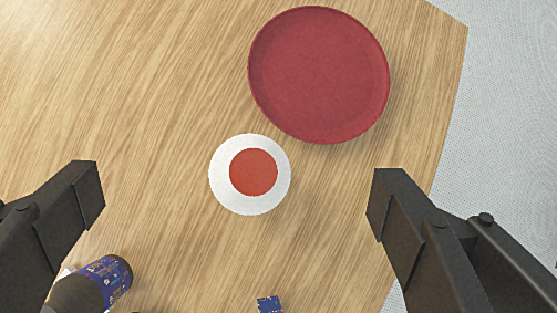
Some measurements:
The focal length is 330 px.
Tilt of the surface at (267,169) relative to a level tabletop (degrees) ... 0
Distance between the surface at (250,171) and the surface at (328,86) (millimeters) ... 255
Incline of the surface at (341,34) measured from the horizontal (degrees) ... 1
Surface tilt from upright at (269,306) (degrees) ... 0
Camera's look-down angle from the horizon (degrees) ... 82
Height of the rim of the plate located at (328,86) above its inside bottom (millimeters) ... 12
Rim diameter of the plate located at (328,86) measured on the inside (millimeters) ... 187
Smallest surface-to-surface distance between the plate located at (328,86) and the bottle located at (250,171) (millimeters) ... 36
